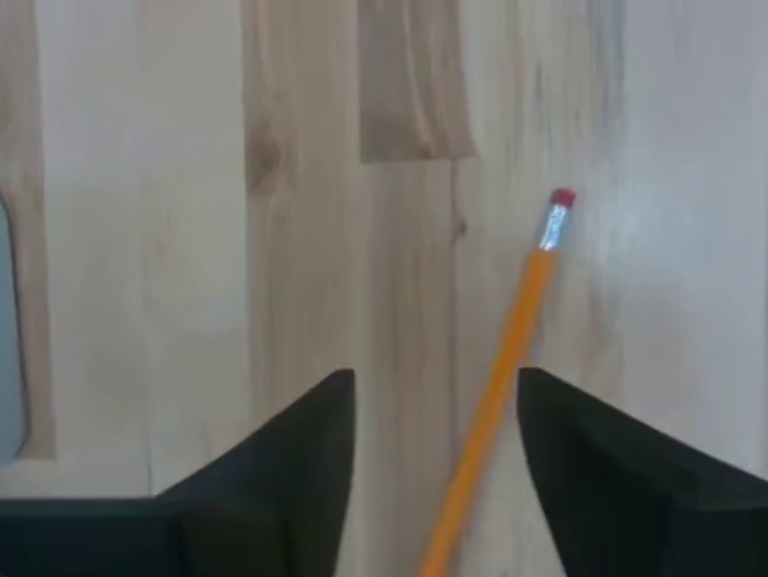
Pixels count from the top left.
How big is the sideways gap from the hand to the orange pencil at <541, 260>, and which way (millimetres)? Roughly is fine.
right 41 mm
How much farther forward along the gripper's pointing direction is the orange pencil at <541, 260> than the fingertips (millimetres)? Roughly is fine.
about 73 mm
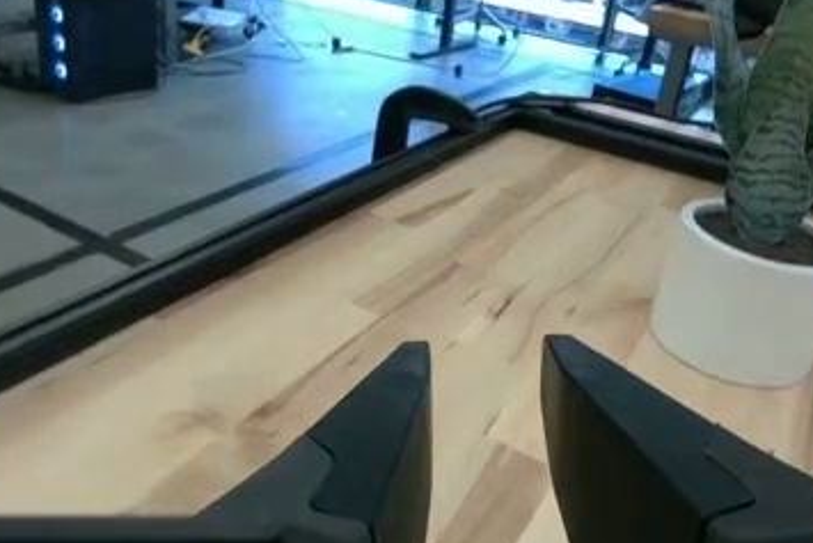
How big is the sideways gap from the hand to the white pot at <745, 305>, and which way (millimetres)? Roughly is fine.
right 163 mm
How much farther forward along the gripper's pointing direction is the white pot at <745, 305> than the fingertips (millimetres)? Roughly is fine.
about 259 mm
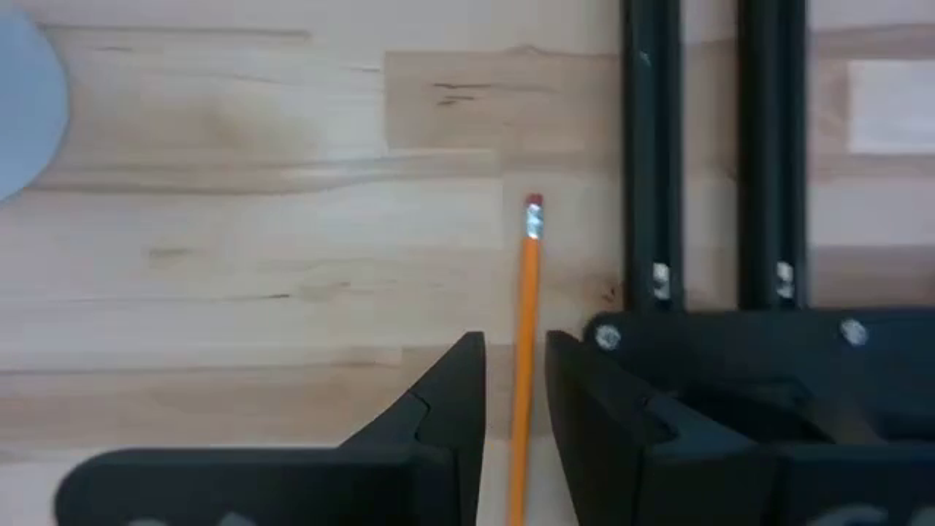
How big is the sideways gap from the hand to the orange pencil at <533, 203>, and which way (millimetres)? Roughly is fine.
right 18 mm
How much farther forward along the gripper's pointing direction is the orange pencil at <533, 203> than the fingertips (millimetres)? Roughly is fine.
about 119 mm
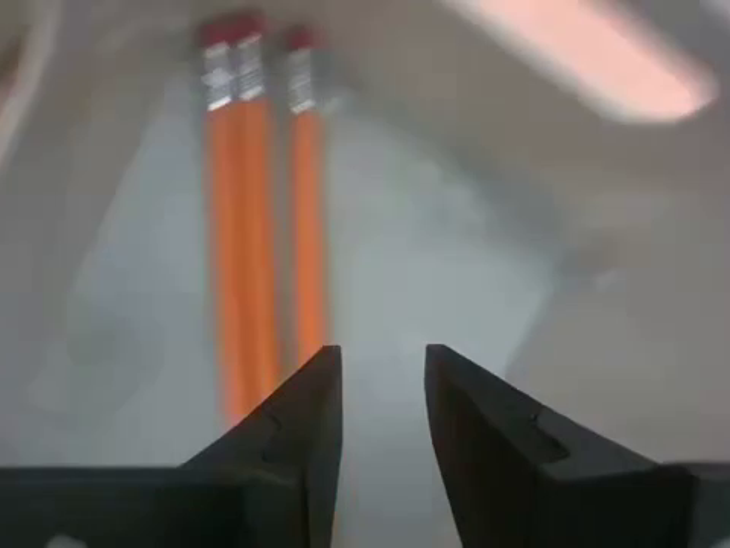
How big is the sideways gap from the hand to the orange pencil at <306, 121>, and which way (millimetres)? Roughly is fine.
left 19 mm
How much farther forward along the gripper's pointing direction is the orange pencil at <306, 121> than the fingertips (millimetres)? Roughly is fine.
about 46 mm
